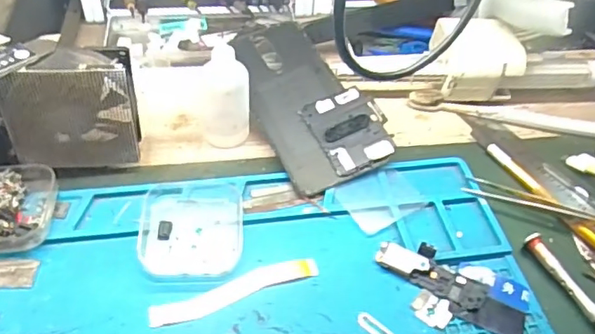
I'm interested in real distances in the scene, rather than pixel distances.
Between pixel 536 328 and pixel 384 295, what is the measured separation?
0.09 meters

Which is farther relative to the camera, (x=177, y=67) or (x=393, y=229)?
(x=177, y=67)

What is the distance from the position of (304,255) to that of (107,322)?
123 mm

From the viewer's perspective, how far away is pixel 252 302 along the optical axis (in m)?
0.33

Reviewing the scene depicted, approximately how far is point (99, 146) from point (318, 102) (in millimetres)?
163

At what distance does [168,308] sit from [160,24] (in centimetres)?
30.7

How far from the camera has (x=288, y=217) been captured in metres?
0.37

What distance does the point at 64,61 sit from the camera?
0.34 metres

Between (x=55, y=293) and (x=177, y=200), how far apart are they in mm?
93

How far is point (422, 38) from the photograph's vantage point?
1.688 feet

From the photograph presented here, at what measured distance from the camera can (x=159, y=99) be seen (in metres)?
0.46

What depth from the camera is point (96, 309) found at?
320mm

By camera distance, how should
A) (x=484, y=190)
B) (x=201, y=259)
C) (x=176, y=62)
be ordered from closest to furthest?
(x=201, y=259)
(x=484, y=190)
(x=176, y=62)

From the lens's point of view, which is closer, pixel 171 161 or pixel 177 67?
pixel 171 161

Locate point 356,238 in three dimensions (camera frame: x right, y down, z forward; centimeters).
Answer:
(3.8, 4.7, 36.1)

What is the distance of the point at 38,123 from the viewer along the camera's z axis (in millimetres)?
359

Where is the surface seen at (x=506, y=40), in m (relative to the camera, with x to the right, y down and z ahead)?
(0.172, -0.104, 0.453)

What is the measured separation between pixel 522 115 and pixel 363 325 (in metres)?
0.25

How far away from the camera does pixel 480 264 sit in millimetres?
355

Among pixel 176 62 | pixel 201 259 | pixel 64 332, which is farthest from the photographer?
pixel 176 62

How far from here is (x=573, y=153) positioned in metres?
0.43

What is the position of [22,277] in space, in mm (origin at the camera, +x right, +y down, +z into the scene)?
(-165, 66, 330)

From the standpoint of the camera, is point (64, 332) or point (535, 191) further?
point (535, 191)
